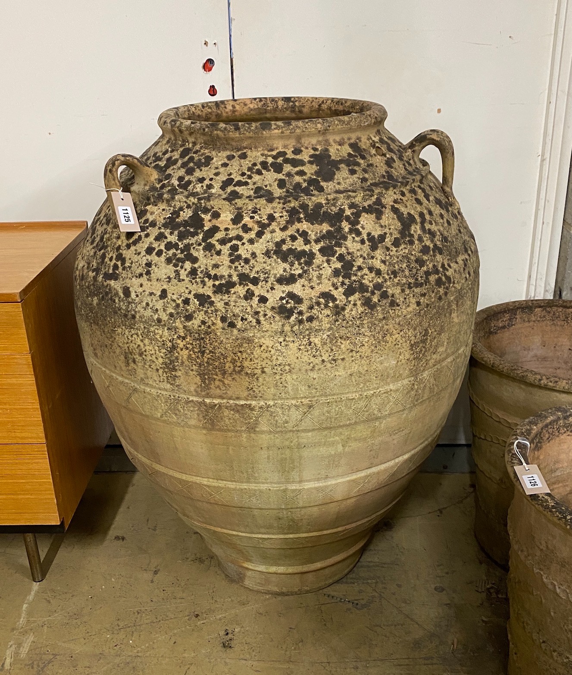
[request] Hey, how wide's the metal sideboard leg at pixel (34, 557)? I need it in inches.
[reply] About 1.1 inches
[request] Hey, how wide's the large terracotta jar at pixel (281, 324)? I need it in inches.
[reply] About 29.2 inches
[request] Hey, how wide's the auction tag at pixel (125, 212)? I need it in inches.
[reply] About 1.5 inches
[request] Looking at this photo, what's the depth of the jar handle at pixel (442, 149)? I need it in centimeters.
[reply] About 210.1 centimeters
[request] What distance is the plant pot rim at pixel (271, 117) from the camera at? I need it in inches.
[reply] About 89.6 inches
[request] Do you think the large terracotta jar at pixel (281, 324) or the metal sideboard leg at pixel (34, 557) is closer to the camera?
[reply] The large terracotta jar
